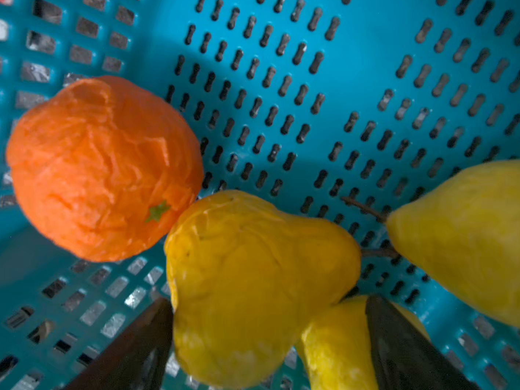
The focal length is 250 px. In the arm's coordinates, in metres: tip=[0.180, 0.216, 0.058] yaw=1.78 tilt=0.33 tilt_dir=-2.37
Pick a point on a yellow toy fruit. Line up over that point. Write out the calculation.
Yellow toy fruit: at (506, 234)
Where the gripper would land: (267, 309)
Error right in the image ≈ 0.074 m
Error up in the image ≈ 0.034 m
Image right, in the arm's axes = (cos(yaw), sin(yaw)) = (cos(1.78), sin(1.78)) = (-0.208, 0.978)
Image up, in the arm's axes = (-sin(yaw), cos(yaw)) = (-0.978, -0.208)
Move = error right * image right + error up * image up = 0.074 * (-0.208, 0.978) + 0.034 * (-0.978, -0.208) = (-0.049, 0.065) m
New position = tip + move = (0.180, 0.216) + (-0.049, 0.065) = (0.131, 0.281) m
Distance to move = sqrt((-0.049)^2 + 0.065^2) = 0.081 m
Lined up already (within 0.02 m)? 0.081 >= 0.02, so no
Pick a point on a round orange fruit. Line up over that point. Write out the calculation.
Round orange fruit: at (105, 158)
Where the gripper would land: (267, 309)
Error right in the image ≈ -0.053 m
Error up in the image ≈ 0.055 m
Image right, in the arm's axes = (cos(yaw), sin(yaw)) = (cos(1.78), sin(1.78)) = (-0.208, 0.978)
Image up, in the arm's axes = (-sin(yaw), cos(yaw)) = (-0.978, -0.208)
Move = error right * image right + error up * image up = -0.053 * (-0.208, 0.978) + 0.055 * (-0.978, -0.208) = (-0.043, -0.063) m
New position = tip + move = (0.180, 0.216) + (-0.043, -0.063) = (0.137, 0.153) m
Distance to move = sqrt((-0.043)^2 + (-0.063)^2) = 0.076 m
Lined up already (within 0.02 m)? 0.076 >= 0.02, so no
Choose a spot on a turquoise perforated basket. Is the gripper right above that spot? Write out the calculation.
Turquoise perforated basket: at (354, 73)
Where the gripper would land: (267, 309)
Error right in the image ≈ 0.034 m
Error up in the image ≈ 0.086 m
Image right, in the arm's axes = (cos(yaw), sin(yaw)) = (cos(1.78), sin(1.78)) = (-0.208, 0.978)
Image up, in the arm's axes = (-sin(yaw), cos(yaw)) = (-0.978, -0.208)
Move = error right * image right + error up * image up = 0.034 * (-0.208, 0.978) + 0.086 * (-0.978, -0.208) = (-0.091, 0.015) m
New position = tip + move = (0.180, 0.216) + (-0.091, 0.015) = (0.089, 0.231) m
Distance to move = sqrt((-0.091)^2 + 0.015^2) = 0.092 m
Lined up (within 0.02 m)? 0.092 >= 0.02, so no
